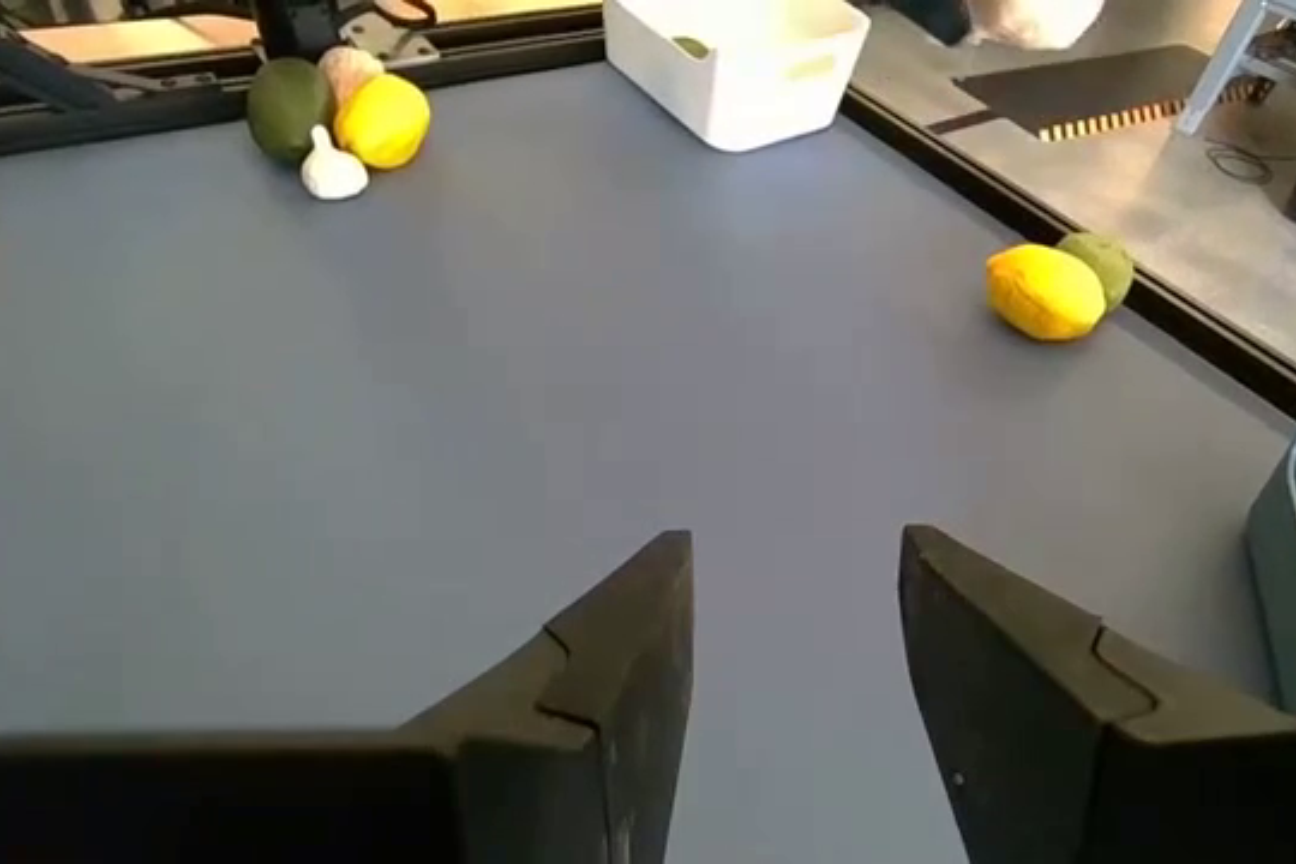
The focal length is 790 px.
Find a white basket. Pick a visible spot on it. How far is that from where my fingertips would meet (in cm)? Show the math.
Where the fingertips would meet: at (807, 571), depth ≈ 10.9 cm
White basket: at (738, 58), depth ≈ 53.5 cm
Forward = object depth − fingertip depth = 53.5 − 10.9 = 42.6 cm
Right of the fingertips ≈ -0.6 cm
Down from the fingertips ≈ -27.8 cm
Straight-line distance = √(forward² + right² + down²) = √(42.6² + (-0.6)² + (-27.8)²) = 50.9 cm
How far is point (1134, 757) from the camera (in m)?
0.061
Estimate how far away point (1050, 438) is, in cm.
42.8
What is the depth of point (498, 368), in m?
0.409
